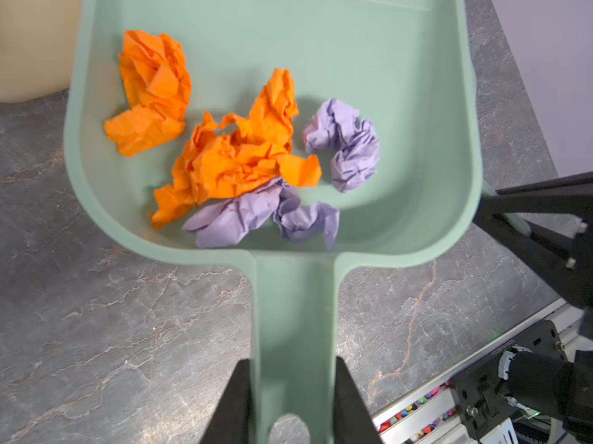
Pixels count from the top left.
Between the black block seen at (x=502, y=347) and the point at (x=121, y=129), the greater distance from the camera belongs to the black block seen at (x=502, y=347).
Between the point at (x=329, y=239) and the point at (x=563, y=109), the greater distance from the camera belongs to the point at (x=563, y=109).
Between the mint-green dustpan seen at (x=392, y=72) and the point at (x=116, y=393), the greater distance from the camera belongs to the point at (x=116, y=393).
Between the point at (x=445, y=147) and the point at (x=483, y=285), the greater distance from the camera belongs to the point at (x=483, y=285).
